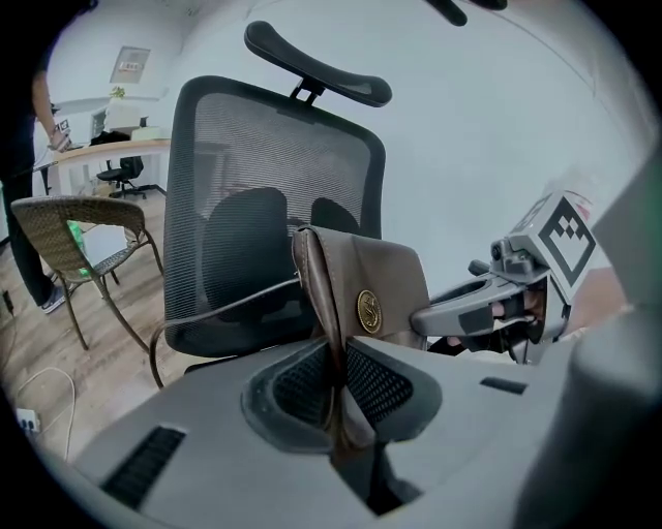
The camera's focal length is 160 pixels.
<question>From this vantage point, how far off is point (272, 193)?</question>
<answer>10 inches.</answer>
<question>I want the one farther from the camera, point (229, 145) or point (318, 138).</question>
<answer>Point (318, 138).</answer>
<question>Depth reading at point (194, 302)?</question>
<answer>7 inches.</answer>
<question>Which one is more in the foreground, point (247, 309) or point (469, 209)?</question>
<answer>Point (247, 309).</answer>
